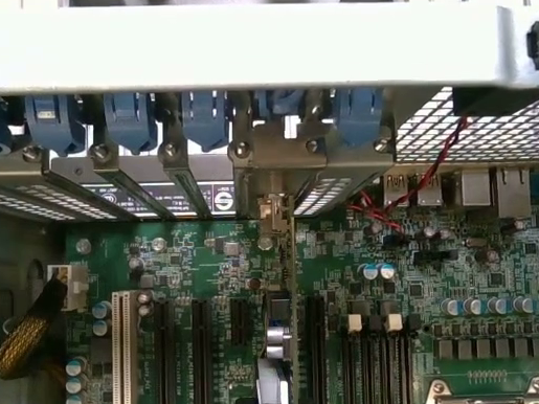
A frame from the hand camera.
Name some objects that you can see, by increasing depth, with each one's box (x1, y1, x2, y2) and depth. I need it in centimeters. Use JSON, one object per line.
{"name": "blue plastic clip", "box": [25, 95, 86, 157], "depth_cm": 10.7}
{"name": "blue plastic clip", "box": [104, 93, 158, 154], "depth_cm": 10.7}
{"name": "blue plastic clip", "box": [334, 88, 383, 147], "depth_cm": 10.8}
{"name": "blue plastic clip", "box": [181, 91, 229, 152], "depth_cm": 10.8}
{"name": "blue plastic clip", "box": [254, 90, 305, 119], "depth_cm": 11.1}
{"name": "red wire", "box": [350, 116, 469, 232], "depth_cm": 20.9}

